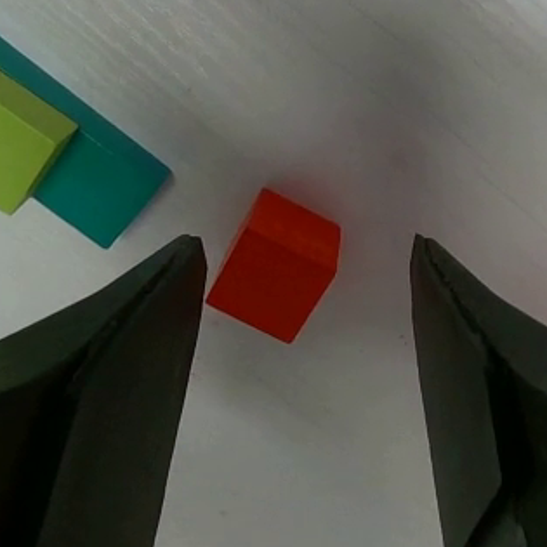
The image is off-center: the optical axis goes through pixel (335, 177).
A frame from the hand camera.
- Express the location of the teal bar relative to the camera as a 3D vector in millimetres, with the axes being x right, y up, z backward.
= (-60, -2, -174)
